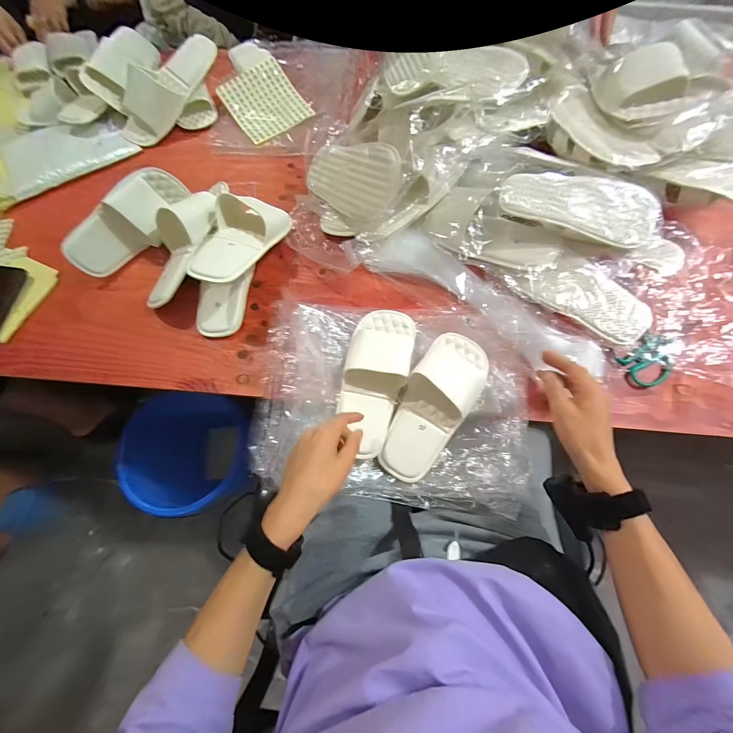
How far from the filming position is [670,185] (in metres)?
0.51

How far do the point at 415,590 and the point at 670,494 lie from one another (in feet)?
3.61

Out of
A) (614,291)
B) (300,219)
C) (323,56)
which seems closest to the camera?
(614,291)

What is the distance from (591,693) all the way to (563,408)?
0.826 feet

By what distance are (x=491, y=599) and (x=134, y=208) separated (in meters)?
0.77

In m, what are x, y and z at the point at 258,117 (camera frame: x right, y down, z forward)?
(-0.243, -0.561, 0.719)

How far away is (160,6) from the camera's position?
0.83 metres

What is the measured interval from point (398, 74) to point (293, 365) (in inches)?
21.53

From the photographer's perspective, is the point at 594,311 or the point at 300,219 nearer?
the point at 594,311

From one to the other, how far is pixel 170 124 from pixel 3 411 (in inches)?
32.89

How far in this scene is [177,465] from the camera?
2.629 feet

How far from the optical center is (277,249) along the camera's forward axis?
60.4 cm

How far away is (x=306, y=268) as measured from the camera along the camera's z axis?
59.0 centimetres

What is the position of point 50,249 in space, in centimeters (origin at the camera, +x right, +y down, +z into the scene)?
(-63.1, -23.5, 63.9)

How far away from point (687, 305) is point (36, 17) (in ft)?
4.99

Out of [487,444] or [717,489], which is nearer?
[487,444]

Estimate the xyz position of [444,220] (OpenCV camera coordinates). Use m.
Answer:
(0.141, -0.262, 0.574)

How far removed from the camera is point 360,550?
1.271ft

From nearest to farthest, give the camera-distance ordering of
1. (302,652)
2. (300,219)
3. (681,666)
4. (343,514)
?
1. (681,666)
2. (302,652)
3. (343,514)
4. (300,219)

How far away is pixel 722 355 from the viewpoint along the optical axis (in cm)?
43.4

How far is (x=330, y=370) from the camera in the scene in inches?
19.88

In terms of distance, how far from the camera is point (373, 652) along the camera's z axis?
0.28 m

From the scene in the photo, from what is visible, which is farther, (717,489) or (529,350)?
(717,489)
